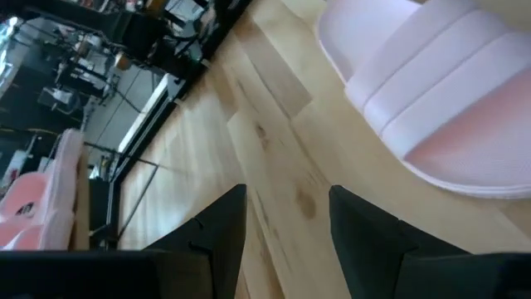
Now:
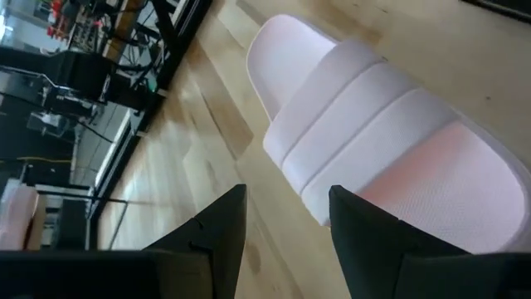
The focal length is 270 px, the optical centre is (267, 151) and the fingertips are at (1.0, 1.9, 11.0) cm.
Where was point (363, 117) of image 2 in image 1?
[456, 59]
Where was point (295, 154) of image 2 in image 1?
[379, 96]
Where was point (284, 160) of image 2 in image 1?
[366, 103]
